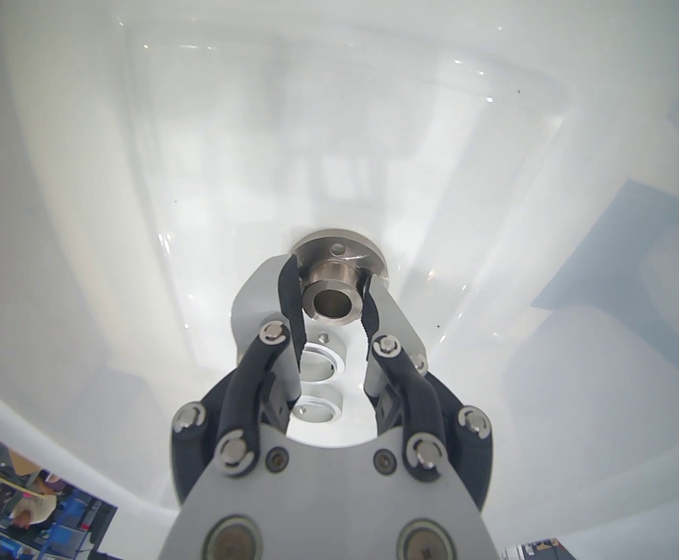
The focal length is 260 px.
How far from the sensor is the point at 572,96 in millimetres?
81

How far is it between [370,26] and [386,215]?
67 mm

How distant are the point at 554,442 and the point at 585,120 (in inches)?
9.24

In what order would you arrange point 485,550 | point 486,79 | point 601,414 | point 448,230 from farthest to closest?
point 601,414 > point 448,230 > point 486,79 > point 485,550

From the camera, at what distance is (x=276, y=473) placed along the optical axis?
0.055 metres

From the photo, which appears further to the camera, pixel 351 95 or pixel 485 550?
pixel 351 95

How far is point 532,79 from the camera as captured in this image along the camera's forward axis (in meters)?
0.080

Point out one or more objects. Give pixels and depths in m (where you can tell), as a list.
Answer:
- flanged metal bushing (339, 264): 0.124 m
- clear plastic bin (158, 158)

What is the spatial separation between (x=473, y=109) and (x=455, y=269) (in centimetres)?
7.0

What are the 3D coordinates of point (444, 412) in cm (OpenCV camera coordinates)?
(3.5, 3.9, 7.5)

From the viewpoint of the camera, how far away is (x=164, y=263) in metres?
0.148

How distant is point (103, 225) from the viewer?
0.447 feet

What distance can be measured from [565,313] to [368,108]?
198 mm

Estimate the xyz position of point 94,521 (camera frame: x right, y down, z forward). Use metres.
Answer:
(-3.980, 4.002, 3.686)

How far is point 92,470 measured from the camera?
0.380 ft

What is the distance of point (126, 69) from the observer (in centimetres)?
9.0

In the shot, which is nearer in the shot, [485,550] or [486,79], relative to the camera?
[485,550]

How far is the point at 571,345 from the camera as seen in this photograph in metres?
0.195
